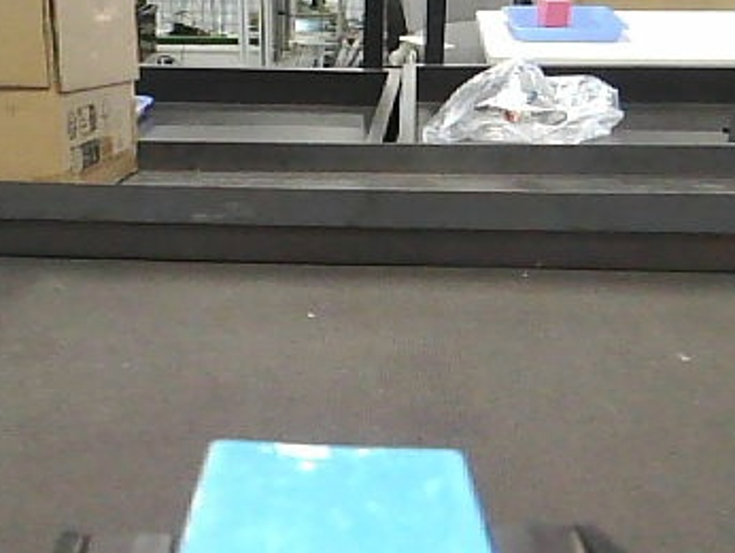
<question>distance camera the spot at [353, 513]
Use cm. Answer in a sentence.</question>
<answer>Looking through the camera, the spot at [353, 513] is about 10.1 cm away.</answer>
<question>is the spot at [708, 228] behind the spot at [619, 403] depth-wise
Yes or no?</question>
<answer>Yes</answer>
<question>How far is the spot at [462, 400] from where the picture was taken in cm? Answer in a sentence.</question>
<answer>The depth of the spot at [462, 400] is 75.4 cm.</answer>
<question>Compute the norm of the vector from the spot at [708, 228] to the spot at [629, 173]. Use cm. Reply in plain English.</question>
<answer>Straight-line distance, the spot at [708, 228] to the spot at [629, 173]: 26.3 cm.</answer>
